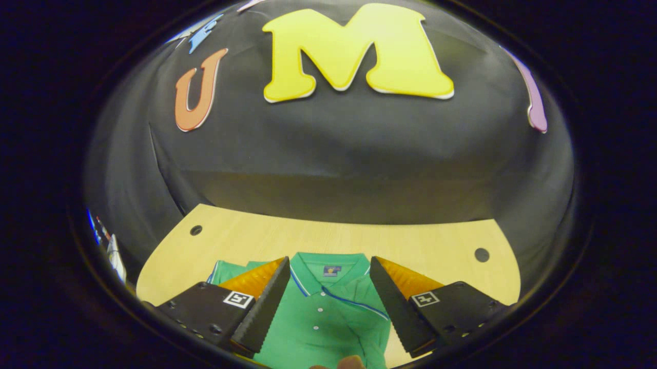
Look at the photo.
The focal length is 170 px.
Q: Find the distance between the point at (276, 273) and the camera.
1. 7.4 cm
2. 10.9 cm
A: 2. 10.9 cm
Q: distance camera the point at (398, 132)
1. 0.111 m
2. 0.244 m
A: 2. 0.244 m
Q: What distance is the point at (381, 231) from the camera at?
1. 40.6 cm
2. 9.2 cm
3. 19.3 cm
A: 1. 40.6 cm
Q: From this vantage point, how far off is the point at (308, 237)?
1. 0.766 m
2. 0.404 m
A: 2. 0.404 m
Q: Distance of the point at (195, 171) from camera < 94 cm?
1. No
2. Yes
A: 2. Yes
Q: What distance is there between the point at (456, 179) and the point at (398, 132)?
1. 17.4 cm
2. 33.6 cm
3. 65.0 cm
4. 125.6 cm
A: 1. 17.4 cm
